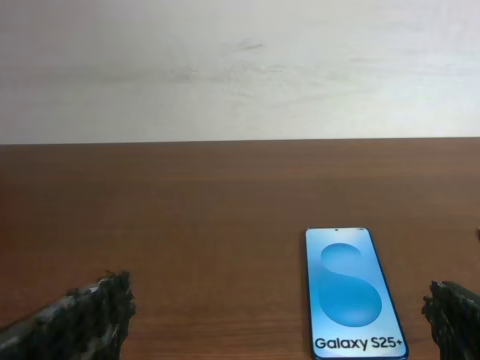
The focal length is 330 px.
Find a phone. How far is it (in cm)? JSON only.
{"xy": [355, 324], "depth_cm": 27.3}
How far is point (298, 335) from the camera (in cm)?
27.4
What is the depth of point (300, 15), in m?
0.526
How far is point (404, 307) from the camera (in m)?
0.297
